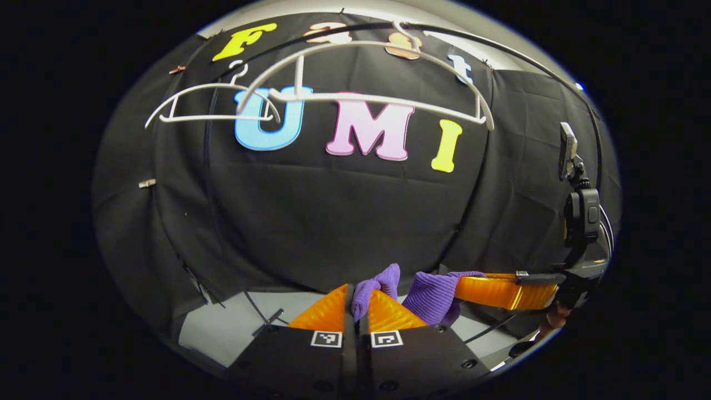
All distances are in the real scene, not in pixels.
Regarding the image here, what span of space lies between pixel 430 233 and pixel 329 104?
0.896 m

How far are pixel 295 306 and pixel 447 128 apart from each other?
1.405m

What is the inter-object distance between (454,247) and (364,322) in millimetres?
1155

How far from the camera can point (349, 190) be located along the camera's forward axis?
2.408 feet

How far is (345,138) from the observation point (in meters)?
0.673

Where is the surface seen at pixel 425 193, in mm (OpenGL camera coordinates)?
(348, 61, -824)

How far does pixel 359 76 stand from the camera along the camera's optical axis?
1.982 feet

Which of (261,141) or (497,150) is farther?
(497,150)

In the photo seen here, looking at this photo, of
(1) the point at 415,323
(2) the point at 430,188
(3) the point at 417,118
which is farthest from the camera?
(2) the point at 430,188

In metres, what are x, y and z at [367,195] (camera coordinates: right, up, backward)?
(0.053, 0.040, -0.758)

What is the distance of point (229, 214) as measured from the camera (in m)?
0.656

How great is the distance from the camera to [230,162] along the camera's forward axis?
1.911ft

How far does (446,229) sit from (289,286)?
101.3 cm

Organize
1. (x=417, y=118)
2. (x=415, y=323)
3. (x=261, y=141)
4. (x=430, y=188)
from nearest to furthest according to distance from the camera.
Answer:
(x=415, y=323) < (x=261, y=141) < (x=417, y=118) < (x=430, y=188)

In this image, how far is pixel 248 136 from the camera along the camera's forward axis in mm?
572

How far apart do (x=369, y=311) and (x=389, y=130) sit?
75.7 cm

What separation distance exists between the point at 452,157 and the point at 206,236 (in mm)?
1366

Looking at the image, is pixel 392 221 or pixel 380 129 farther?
pixel 392 221

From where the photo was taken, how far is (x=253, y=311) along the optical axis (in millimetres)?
734

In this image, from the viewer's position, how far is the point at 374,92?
2.093ft

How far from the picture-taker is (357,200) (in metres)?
0.756

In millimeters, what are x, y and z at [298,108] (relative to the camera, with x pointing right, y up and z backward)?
(-228, 436, -589)

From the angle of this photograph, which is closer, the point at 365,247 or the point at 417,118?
the point at 417,118
